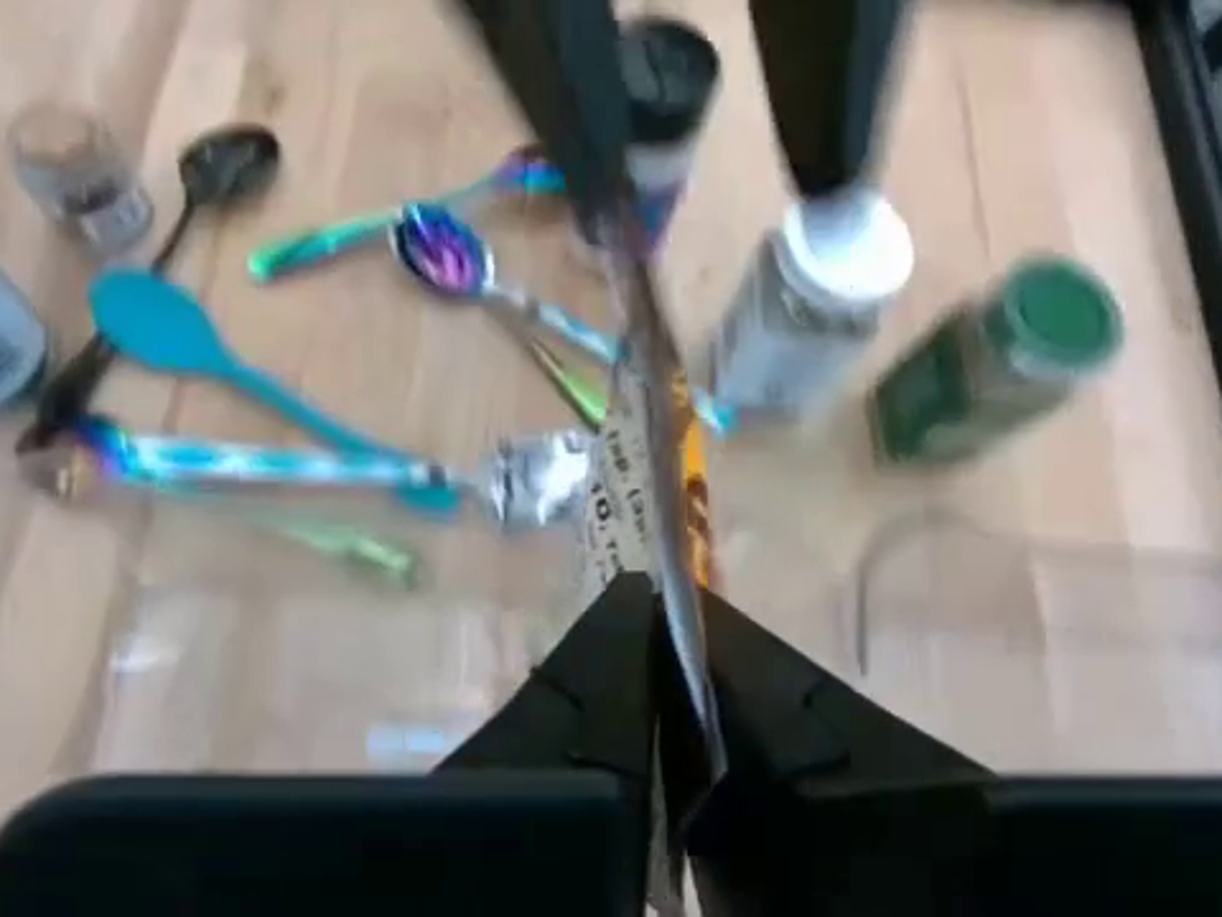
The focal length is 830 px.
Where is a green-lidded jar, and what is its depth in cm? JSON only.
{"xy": [1014, 347], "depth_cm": 28.2}
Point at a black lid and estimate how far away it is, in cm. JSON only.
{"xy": [670, 54], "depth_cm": 29.6}
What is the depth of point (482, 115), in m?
0.420
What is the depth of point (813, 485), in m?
0.369
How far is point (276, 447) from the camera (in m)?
0.346
